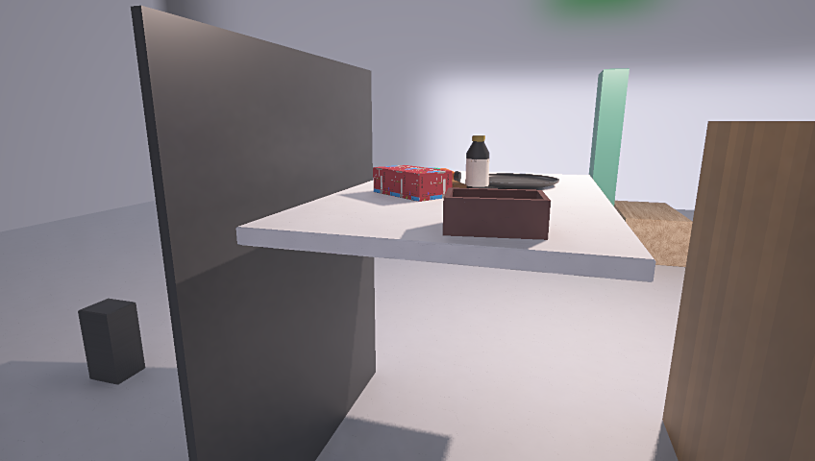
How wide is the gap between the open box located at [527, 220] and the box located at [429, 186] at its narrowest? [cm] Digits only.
19.1
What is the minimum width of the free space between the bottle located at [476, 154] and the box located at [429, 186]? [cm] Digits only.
7.9
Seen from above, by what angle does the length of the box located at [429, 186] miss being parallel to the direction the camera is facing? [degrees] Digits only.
39
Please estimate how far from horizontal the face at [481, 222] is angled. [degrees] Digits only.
90
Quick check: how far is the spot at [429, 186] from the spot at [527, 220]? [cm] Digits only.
34.3
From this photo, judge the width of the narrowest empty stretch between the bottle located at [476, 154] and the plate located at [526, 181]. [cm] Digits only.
3.0
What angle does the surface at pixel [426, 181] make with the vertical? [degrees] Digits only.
0
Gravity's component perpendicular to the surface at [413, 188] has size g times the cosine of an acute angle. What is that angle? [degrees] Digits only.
90
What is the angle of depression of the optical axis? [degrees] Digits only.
14
